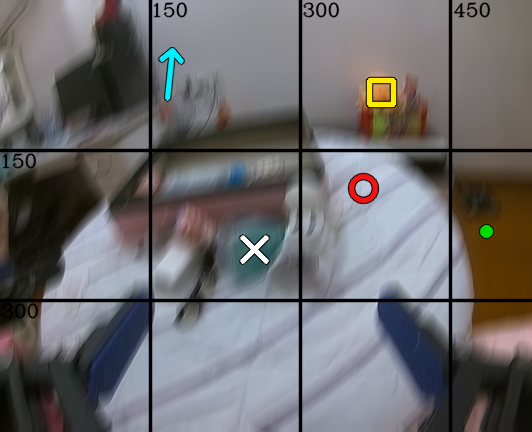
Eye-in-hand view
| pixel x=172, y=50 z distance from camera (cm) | 124.9 |
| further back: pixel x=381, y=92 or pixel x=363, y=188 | pixel x=381, y=92 |
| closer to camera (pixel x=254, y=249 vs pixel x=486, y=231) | pixel x=254, y=249 |
